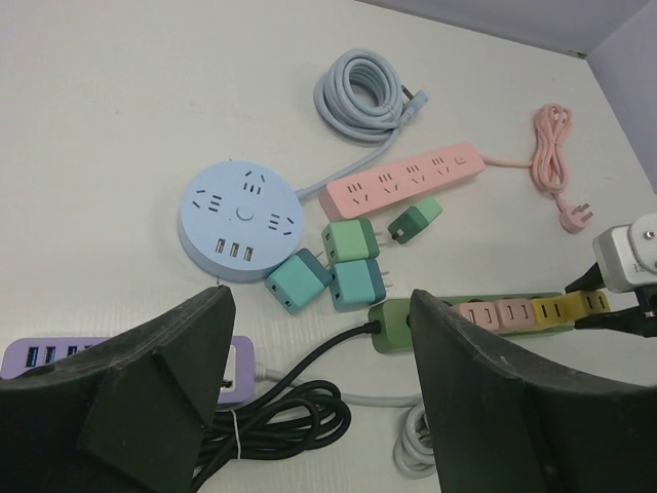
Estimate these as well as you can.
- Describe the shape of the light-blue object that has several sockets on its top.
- It is a round, flat disc, like a short cylinder.
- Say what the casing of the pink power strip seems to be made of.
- It seems to be made of hard plastic.
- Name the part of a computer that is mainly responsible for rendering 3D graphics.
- The GPU (graphics processing unit)
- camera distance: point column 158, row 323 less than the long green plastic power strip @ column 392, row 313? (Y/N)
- Y
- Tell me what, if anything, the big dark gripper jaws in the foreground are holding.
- The big dark jaws are open and don't appear to be holding anything.
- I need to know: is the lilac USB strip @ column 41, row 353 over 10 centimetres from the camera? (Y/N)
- Y
